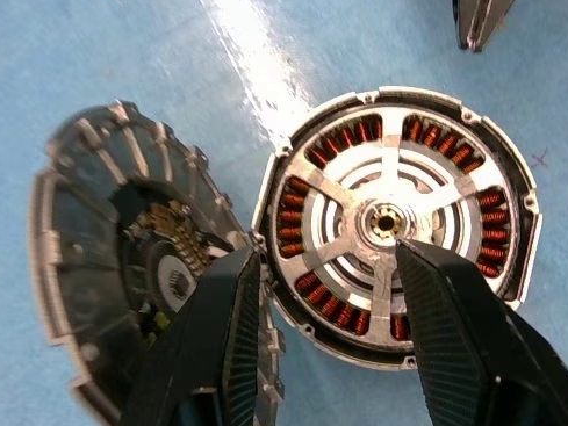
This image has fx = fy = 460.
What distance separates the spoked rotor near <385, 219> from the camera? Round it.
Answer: 15 cm
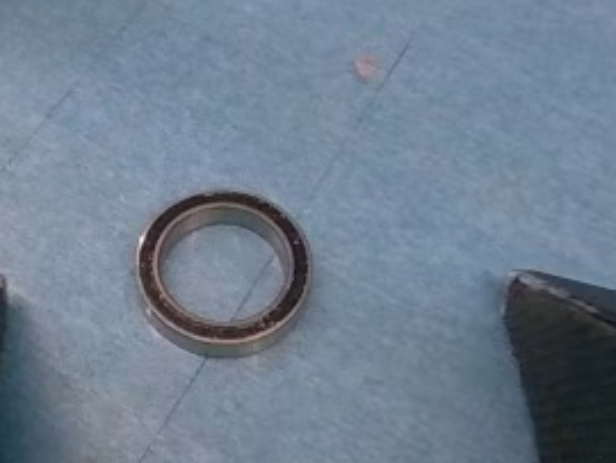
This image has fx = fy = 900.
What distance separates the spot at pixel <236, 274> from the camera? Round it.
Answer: 11 cm
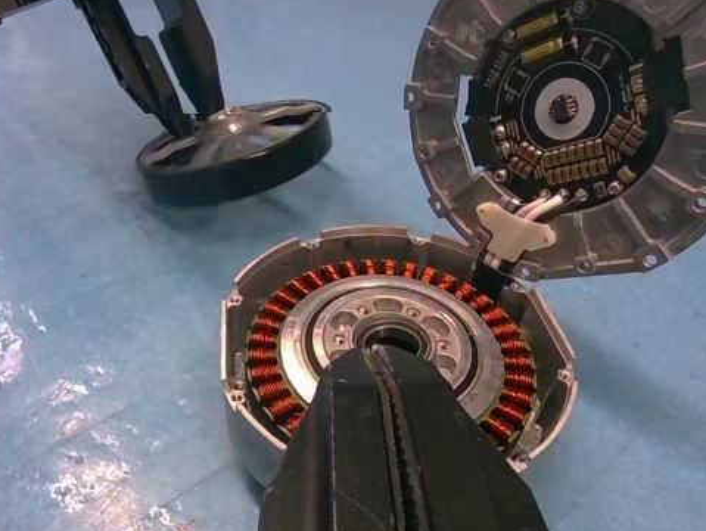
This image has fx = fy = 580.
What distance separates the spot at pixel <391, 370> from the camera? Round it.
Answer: 9 cm
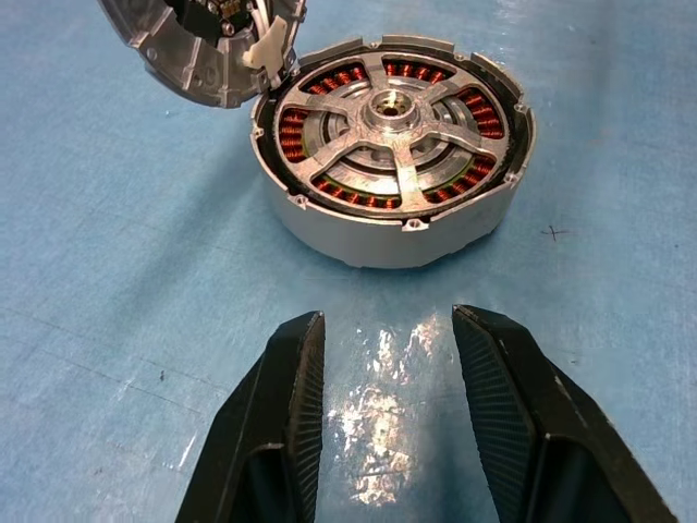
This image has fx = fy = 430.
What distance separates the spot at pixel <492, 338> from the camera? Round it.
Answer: 8 cm
